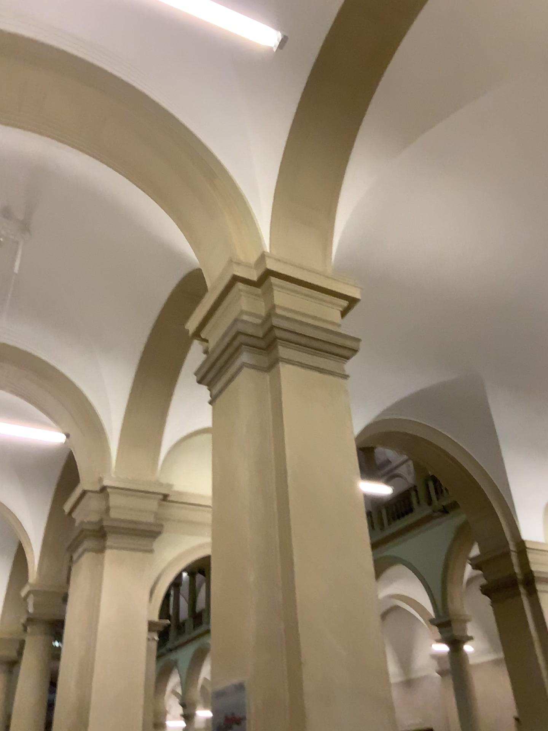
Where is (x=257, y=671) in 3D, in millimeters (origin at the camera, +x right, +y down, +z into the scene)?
(-91, 1534, 3049)

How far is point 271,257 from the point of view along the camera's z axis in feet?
15.2

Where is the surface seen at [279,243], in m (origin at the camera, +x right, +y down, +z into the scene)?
(0.04, -0.93, 4.69)

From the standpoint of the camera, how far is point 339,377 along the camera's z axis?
416 centimetres

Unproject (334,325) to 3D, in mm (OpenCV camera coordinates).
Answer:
(424, -275, 4402)

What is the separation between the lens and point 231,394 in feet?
13.3

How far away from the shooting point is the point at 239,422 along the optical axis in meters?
3.84

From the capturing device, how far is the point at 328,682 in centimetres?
303

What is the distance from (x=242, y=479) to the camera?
3594 millimetres

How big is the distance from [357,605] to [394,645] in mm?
319

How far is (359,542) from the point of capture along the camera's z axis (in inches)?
136

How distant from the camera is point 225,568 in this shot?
3.43 meters

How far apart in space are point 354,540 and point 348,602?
0.35 metres

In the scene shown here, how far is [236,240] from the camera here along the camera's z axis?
15.7 feet
